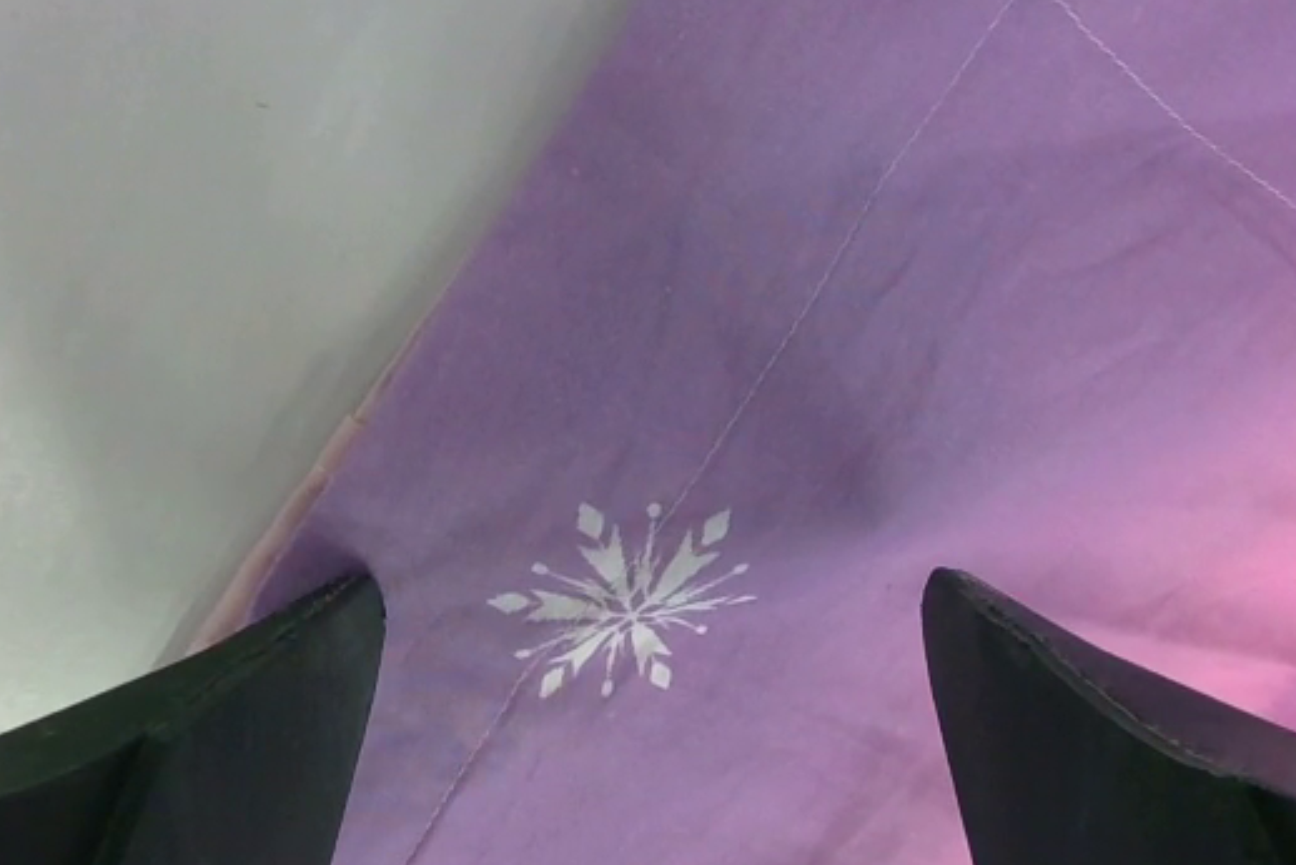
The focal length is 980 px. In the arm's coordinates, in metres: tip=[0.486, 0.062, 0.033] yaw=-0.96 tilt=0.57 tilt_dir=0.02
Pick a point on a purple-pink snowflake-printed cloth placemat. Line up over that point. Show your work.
Purple-pink snowflake-printed cloth placemat: pixel (968, 226)
Going straight down, the gripper lands at: (629, 574)
Error right in the picture ≈ 0.054 m
Error up in the picture ≈ 0.051 m
Picture right, in the arm's axes = (cos(yaw), sin(yaw)) = (cos(-0.96), sin(-0.96)) = (0.574, -0.819)
Picture up, in the arm's axes = (-sin(yaw), cos(yaw)) = (0.819, 0.574)
Move = error right · picture right + error up · picture up = 0.054 · (0.574, -0.819) + 0.051 · (0.819, 0.574) = (0.073, -0.015) m
Target = tip + move = (0.486, 0.062) + (0.073, -0.015) = (0.559, 0.047) m
Distance to move = √(0.073² + (-0.015)²) = 0.075 m
Lined up before the move (within 0.02 m)? 0.075 ≥ 0.02, so no
